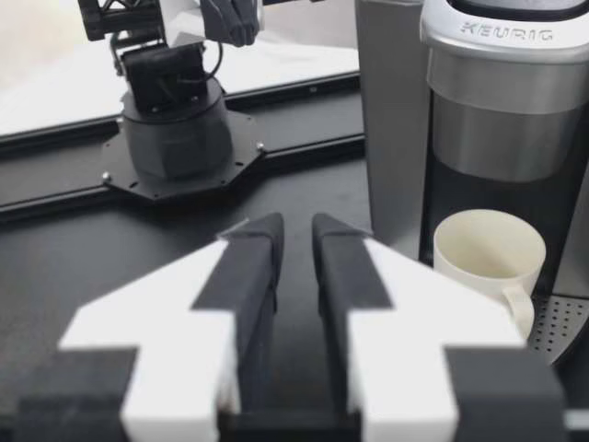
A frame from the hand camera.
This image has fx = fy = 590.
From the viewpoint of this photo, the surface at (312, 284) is 58 centimetres away.
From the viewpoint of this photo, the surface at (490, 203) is 48 centimetres away.
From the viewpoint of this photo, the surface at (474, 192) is 48 centimetres away.
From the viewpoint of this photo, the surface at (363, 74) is 44 centimetres away.
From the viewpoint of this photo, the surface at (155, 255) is 63 centimetres away.
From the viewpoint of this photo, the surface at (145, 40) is 62 centimetres away.
